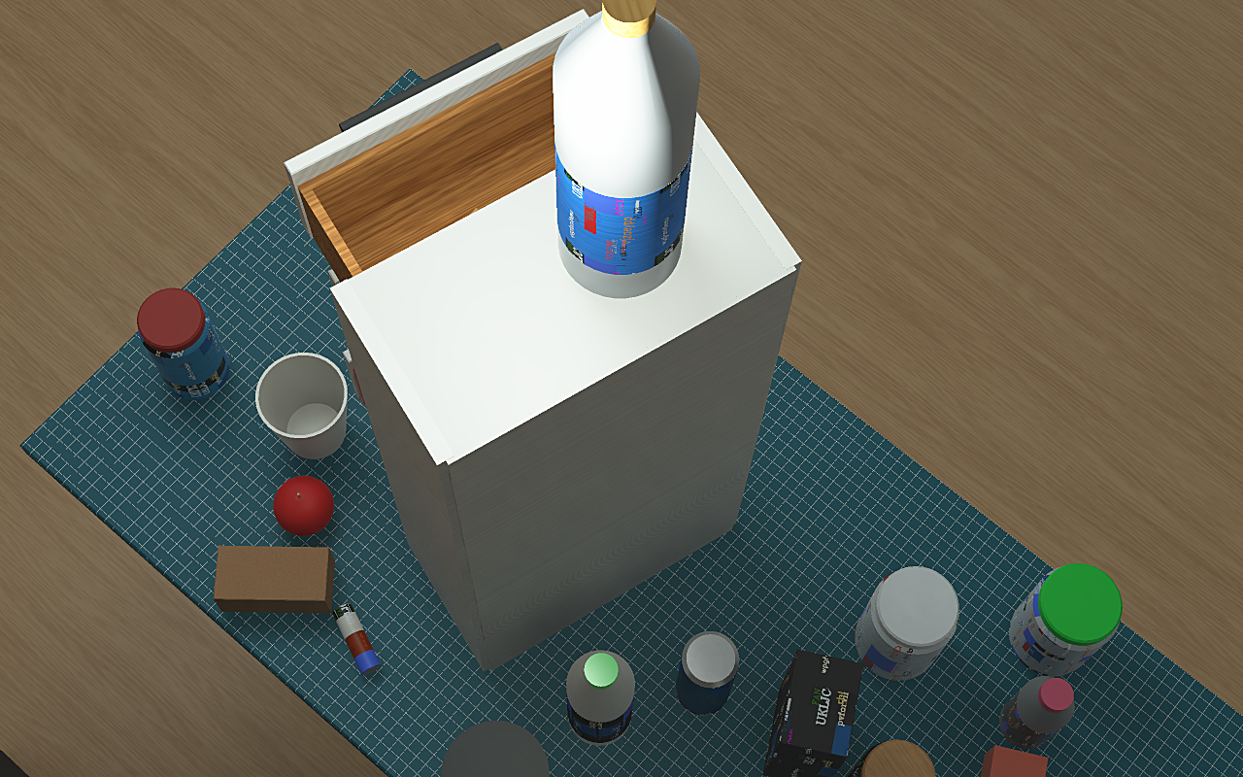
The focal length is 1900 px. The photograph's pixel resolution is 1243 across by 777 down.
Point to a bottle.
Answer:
(623, 147)

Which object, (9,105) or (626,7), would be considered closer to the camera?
(626,7)

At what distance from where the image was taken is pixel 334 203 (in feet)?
4.700

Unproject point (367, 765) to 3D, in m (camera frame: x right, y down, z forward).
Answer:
(-0.332, 0.494, 2.483)

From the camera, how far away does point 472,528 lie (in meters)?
1.436

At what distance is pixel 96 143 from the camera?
280.5 cm

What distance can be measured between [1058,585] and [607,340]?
65.5 centimetres

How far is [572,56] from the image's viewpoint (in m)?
1.106

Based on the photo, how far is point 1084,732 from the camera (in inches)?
73.17

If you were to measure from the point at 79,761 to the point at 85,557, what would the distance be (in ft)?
0.907

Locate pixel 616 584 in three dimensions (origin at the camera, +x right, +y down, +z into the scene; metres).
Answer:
(-0.005, 0.191, 1.849)

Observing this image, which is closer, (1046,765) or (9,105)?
(1046,765)

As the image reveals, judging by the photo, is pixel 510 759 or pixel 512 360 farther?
pixel 510 759

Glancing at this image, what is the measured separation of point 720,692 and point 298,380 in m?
0.531

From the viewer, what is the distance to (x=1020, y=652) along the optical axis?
186.4 centimetres

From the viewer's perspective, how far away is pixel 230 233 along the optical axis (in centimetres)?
275.6

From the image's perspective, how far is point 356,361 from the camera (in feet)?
4.670

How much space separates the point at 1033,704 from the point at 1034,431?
96.2cm
